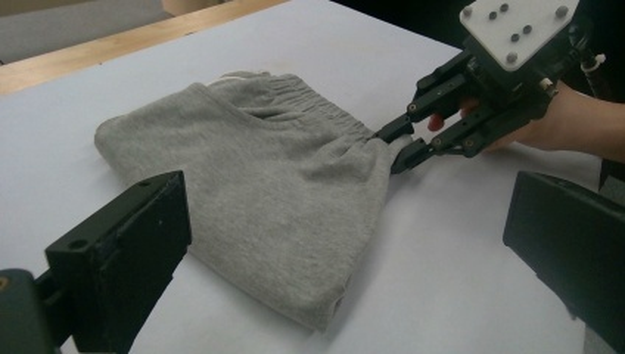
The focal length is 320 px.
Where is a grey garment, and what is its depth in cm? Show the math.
Position in the image: (279, 158)
Edges: (134, 111), (369, 238)
Span in pixels = sqrt((369 - 134)**2 + (238 - 111)**2) = 267 px
Physical span ~ 19.9 cm
Depth = focal length * physical span / span in pixels = 320 * 19.9 / 267 = 23.9 cm
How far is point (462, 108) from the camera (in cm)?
29.0
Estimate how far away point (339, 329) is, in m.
0.192
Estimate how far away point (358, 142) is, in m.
0.256
